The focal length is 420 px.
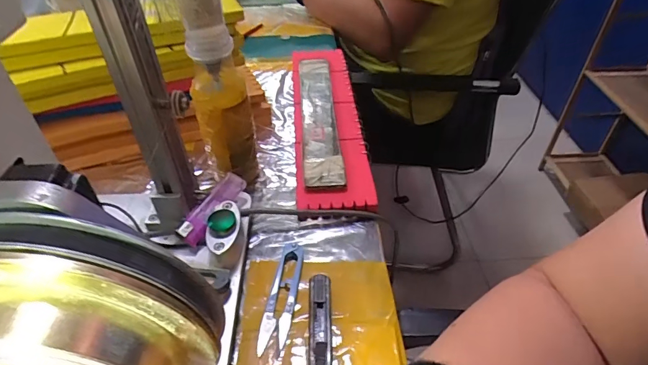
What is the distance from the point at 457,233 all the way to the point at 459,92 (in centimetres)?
56.9

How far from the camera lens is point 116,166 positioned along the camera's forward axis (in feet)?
1.62

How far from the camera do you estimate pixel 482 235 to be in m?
1.38

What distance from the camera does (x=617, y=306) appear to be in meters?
0.25

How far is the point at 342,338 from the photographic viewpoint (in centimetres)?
32.5

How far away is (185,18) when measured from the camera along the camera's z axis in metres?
0.35

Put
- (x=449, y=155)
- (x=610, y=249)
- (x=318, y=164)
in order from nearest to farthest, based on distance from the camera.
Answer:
(x=610, y=249)
(x=318, y=164)
(x=449, y=155)

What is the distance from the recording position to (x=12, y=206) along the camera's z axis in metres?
0.14

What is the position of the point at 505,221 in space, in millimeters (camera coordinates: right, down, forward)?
(618, 132, 1434)

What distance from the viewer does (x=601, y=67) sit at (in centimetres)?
133.5

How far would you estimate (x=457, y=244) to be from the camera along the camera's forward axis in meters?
1.33

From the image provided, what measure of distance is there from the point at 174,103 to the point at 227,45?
0.10 meters

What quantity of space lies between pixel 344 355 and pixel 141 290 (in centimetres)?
21.0

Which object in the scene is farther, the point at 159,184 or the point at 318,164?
the point at 318,164

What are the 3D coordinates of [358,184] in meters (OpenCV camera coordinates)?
(0.036, 0.002, 0.441)

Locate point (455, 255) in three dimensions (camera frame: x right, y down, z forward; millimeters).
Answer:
(412, 229, 1324)

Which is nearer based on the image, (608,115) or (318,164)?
(318,164)

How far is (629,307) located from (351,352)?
0.18m

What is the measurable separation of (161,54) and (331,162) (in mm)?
223

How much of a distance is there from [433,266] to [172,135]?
1129mm

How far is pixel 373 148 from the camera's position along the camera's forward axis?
1101 mm

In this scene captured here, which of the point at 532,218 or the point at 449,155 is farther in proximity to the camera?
the point at 532,218

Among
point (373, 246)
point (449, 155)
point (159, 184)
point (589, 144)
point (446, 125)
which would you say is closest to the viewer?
point (159, 184)
